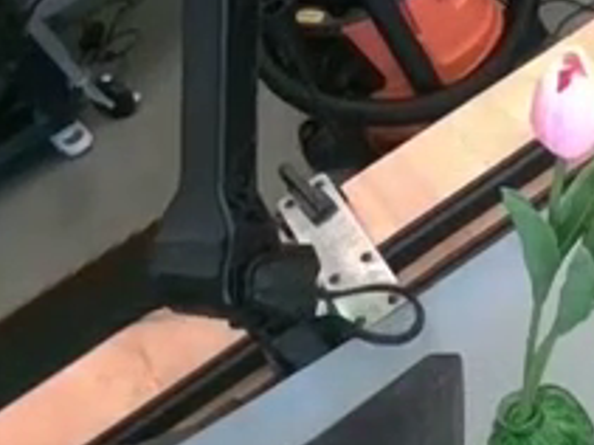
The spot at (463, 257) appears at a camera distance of 69 centimetres.
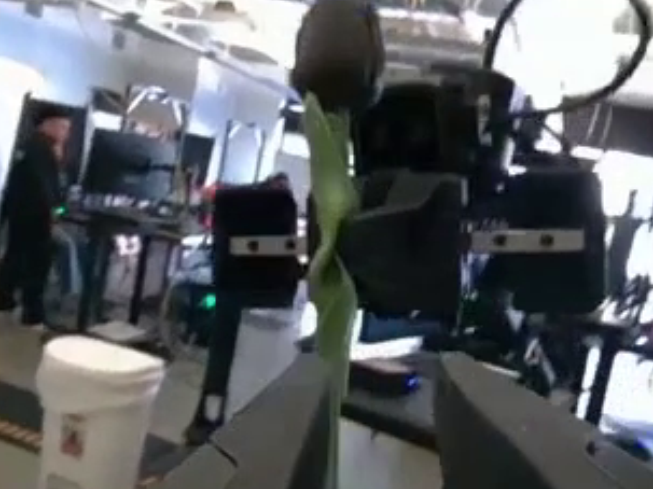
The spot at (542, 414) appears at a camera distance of 8 centimetres.
